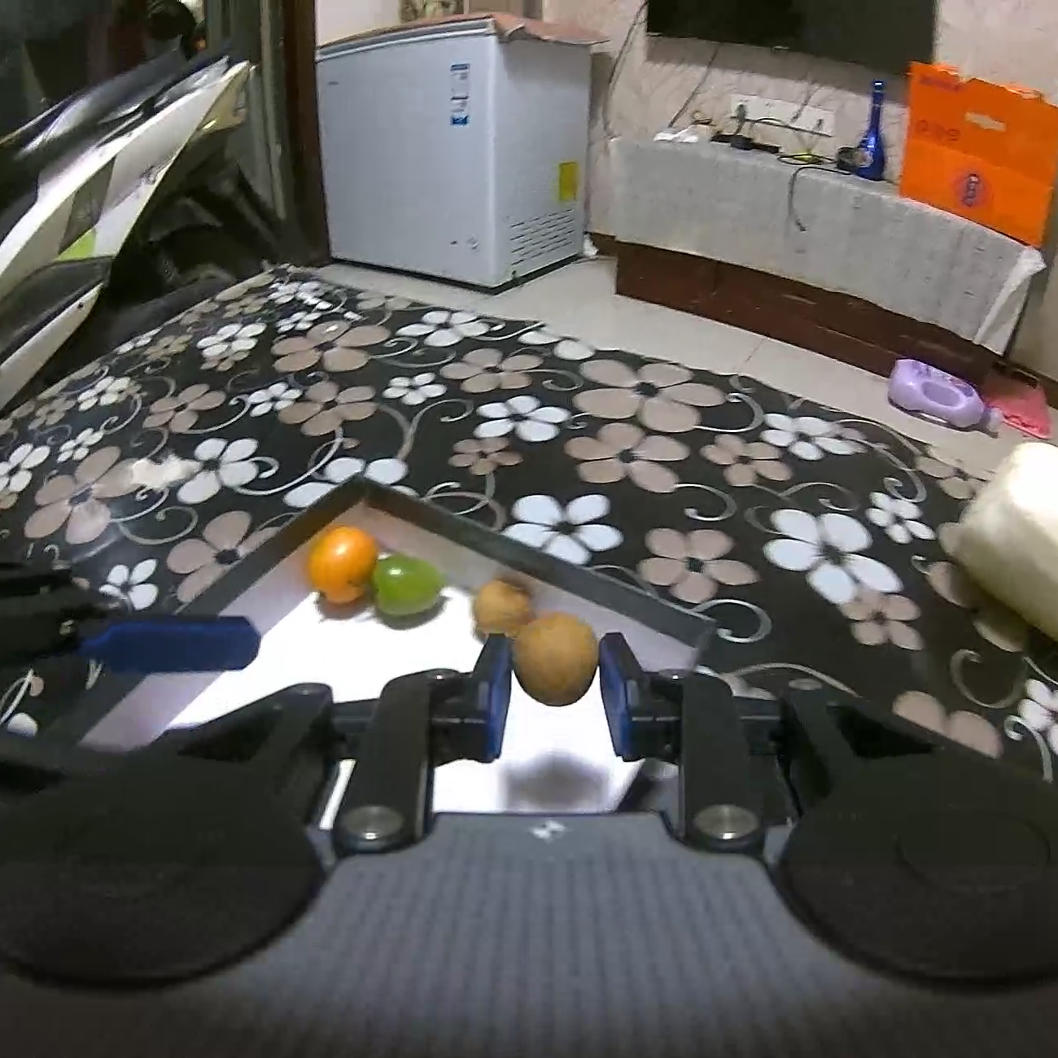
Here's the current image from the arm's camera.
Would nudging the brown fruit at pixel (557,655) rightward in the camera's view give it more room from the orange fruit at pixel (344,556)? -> yes
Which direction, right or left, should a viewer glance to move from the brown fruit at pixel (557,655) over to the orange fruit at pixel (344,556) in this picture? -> left
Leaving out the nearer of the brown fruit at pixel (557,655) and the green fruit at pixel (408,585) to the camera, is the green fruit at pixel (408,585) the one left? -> yes
